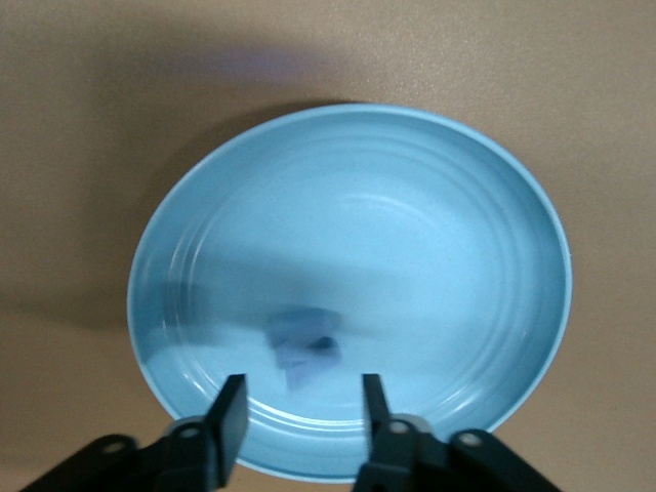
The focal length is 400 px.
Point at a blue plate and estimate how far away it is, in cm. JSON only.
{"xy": [410, 236], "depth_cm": 18.3}
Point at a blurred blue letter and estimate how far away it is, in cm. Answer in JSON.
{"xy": [302, 343], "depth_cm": 20.0}
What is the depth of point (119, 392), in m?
0.215
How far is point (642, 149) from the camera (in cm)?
17.8
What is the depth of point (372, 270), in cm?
18.9
